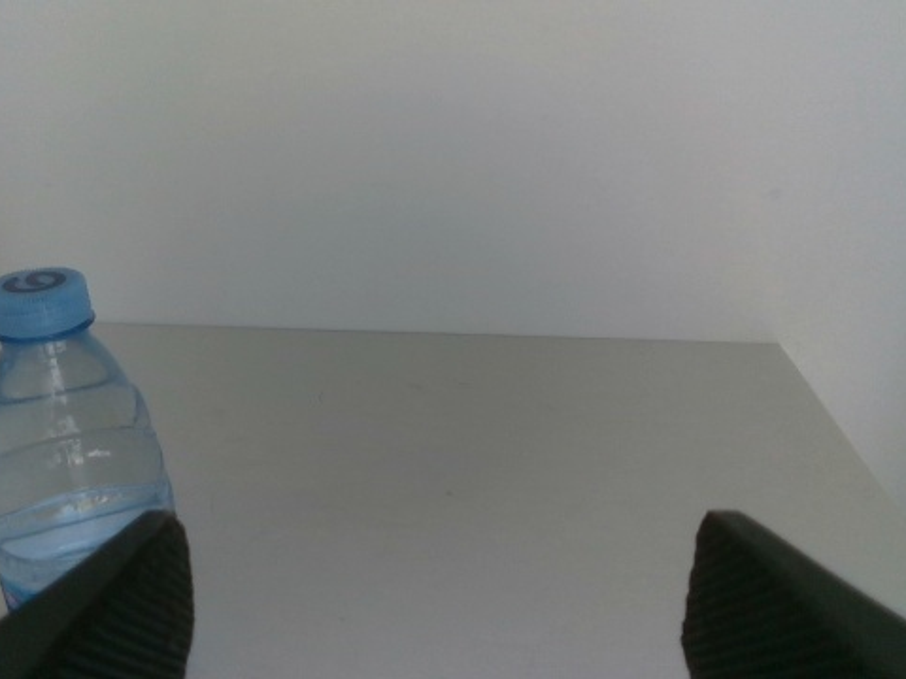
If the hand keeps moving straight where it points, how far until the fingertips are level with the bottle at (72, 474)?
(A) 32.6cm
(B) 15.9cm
B
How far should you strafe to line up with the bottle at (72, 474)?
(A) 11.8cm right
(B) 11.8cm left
B
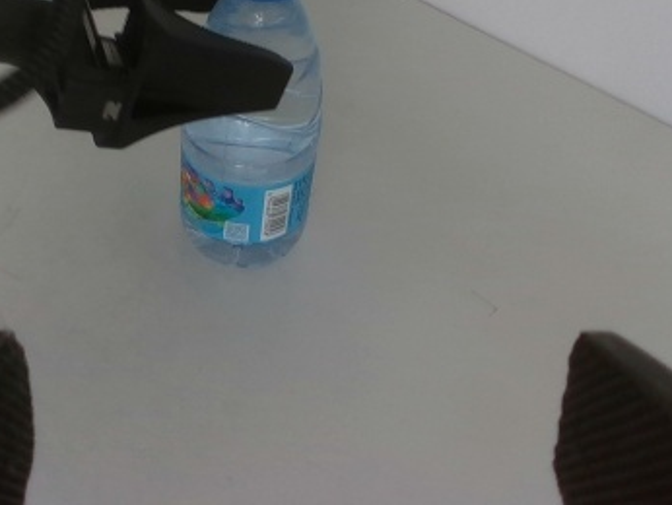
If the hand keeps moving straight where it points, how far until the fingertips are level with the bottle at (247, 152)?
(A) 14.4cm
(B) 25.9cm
B
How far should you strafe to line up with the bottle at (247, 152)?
0.9cm left.
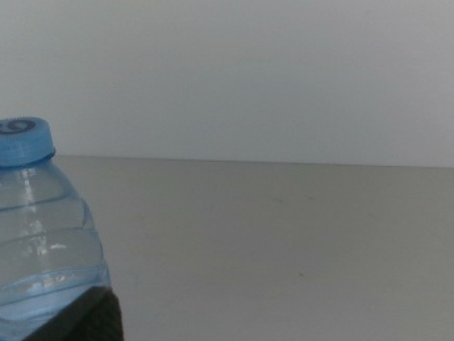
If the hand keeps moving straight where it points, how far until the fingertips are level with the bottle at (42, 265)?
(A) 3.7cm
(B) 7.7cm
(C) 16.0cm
C
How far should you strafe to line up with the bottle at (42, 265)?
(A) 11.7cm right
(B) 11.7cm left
B
